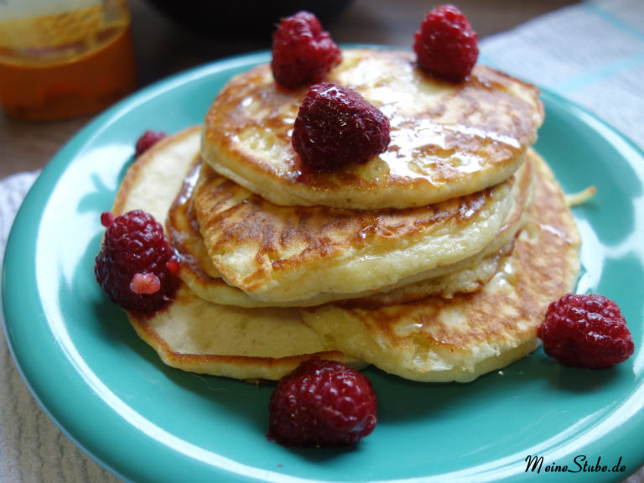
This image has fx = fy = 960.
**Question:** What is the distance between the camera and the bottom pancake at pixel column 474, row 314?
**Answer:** 221 millimeters.

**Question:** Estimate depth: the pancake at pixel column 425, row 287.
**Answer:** 223 millimeters.

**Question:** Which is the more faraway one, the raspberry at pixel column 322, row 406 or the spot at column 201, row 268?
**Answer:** The spot at column 201, row 268.

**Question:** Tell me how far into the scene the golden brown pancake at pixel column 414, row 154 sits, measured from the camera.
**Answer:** 222 millimeters.

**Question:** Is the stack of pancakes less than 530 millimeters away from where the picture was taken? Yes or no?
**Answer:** Yes.

